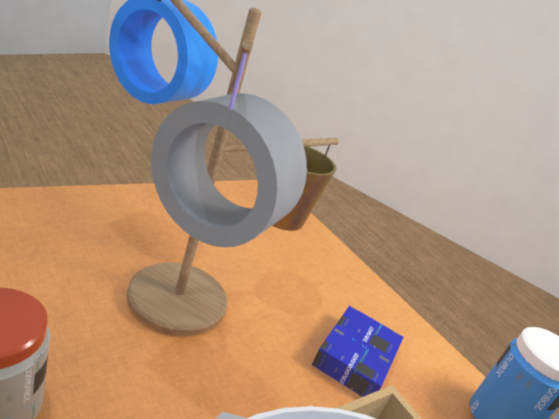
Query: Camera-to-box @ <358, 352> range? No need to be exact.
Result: 0.53 metres
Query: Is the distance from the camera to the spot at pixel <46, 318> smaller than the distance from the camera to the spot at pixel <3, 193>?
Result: yes
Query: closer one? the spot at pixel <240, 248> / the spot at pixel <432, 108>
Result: the spot at pixel <240, 248>
